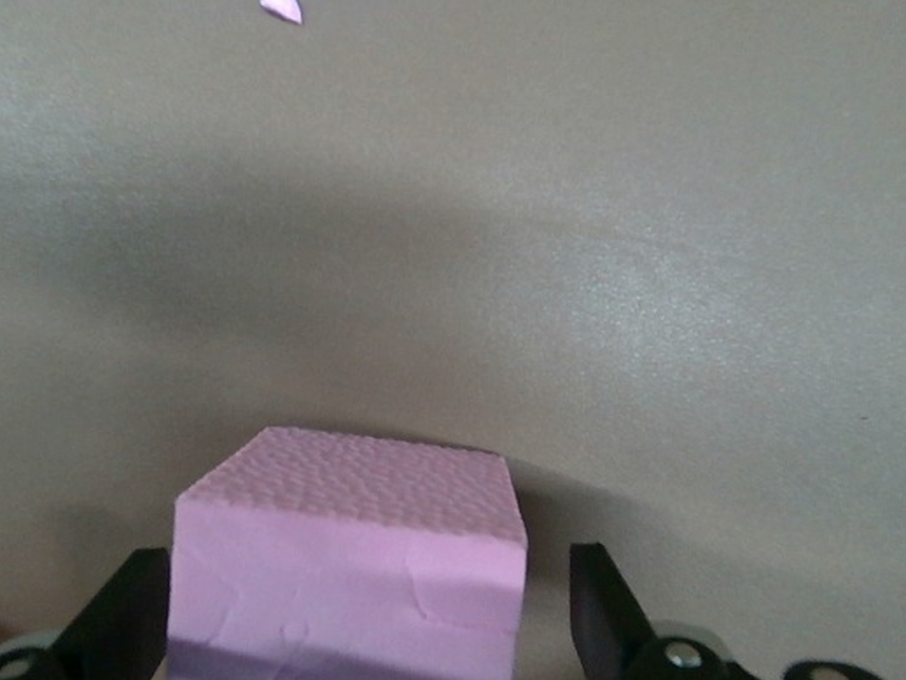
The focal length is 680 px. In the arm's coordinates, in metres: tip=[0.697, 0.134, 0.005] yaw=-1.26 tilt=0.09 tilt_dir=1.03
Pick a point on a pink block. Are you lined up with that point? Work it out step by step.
Pink block: pixel (352, 586)
Spot straight below the gripper: (372, 554)
Offset right in the picture ≈ 0.004 m
Offset up in the picture ≈ 0.018 m (measured parallel to the ground, though from here the point appears below the landing spot)
Picture right, in the arm's axes = (cos(yaw), sin(yaw)) = (cos(-1.26), sin(-1.26)) = (0.306, -0.952)
Picture up, in the arm's axes = (-sin(yaw), cos(yaw)) = (0.952, 0.306)
Move = offset right × picture right + offset up × picture up = 0.004 × (0.306, -0.952) + 0.018 × (0.952, 0.306) = (0.018, 0.002) m
New position = tip + move = (0.697, 0.134) + (0.018, 0.002) = (0.715, 0.136) m
Distance to move = √(0.018² + 0.002²) = 0.018 m
Lined up (within 0.02 m)? 0.018 < 0.02, so yes
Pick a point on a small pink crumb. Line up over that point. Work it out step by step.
Small pink crumb: pixel (282, 4)
Spot straight below the gripper: (372, 554)
Offset right in the picture ≈ -0.021 m
Offset up in the picture ≈ 0.134 m
Picture right, in the arm's axes = (cos(yaw), sin(yaw)) = (cos(-1.26), sin(-1.26)) = (0.306, -0.952)
Picture up, in the arm's axes = (-sin(yaw), cos(yaw)) = (0.952, 0.306)
Move = offset right × picture right + offset up × picture up = -0.021 × (0.306, -0.952) + 0.134 × (0.952, 0.306) = (0.121, 0.061) m
New position = tip + move = (0.697, 0.134) + (0.121, 0.061) = (0.818, 0.195) m
Distance to move = √(0.121² + 0.061²) = 0.136 m
Lined up to begin with (within 0.02 m)? 0.136 ≥ 0.02, so no
